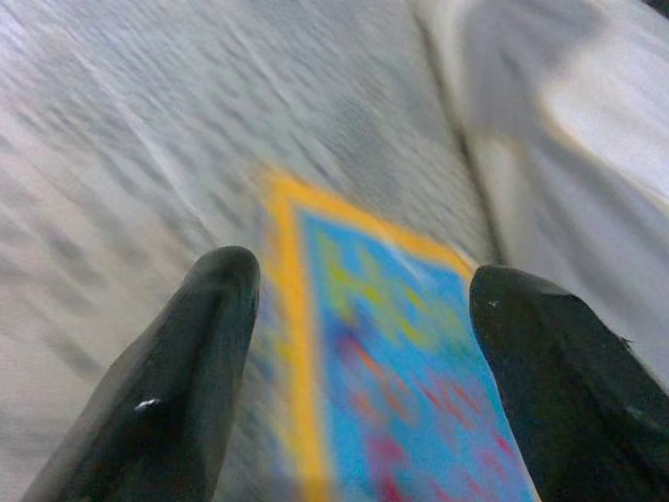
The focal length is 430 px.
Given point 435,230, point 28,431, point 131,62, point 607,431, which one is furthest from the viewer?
point 435,230

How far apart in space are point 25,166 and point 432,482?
167 mm

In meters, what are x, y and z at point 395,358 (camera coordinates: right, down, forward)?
(0.023, 0.044, 0.173)

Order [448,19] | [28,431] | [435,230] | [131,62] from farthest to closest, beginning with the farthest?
[448,19] > [435,230] > [131,62] > [28,431]

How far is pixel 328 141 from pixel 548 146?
172 mm

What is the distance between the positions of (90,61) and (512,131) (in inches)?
11.73

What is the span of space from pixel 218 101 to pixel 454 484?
182mm

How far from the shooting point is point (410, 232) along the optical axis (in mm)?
235

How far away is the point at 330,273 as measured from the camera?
175mm

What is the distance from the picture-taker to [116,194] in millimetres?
135

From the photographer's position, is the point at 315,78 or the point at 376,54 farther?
the point at 376,54

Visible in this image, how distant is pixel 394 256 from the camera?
8.31 inches

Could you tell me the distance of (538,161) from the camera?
1.011 ft

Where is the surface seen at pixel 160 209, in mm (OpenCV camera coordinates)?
(-60, -14, 142)

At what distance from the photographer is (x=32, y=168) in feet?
0.403

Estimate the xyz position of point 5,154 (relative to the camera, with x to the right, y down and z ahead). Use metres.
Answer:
(-0.095, -0.028, 0.120)

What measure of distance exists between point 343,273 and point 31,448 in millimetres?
116

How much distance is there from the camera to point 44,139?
0.129m

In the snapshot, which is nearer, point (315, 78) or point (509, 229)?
point (315, 78)

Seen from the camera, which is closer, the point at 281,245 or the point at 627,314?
the point at 281,245

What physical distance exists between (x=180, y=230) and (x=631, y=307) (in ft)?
0.751

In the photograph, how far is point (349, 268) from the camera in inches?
7.24

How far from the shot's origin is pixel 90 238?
0.405 ft
